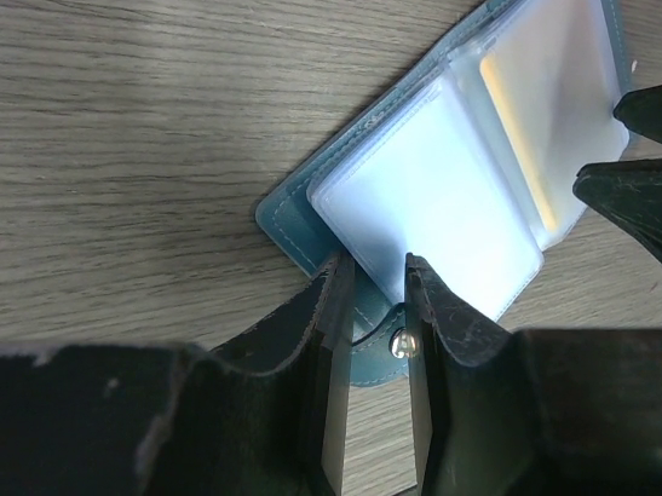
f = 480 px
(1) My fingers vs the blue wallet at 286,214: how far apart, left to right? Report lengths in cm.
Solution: 2.6 cm left.
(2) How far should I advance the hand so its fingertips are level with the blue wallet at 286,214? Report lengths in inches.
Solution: 0.2 in.
